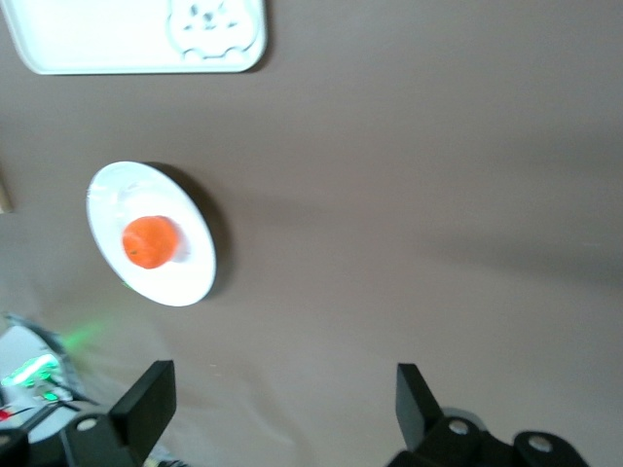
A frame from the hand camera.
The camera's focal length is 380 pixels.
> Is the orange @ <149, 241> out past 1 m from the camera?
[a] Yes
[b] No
[b] No
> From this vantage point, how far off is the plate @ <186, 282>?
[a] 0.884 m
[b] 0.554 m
[b] 0.554 m
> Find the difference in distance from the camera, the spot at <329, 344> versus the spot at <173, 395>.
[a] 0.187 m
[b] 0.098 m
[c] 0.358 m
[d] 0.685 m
[c] 0.358 m
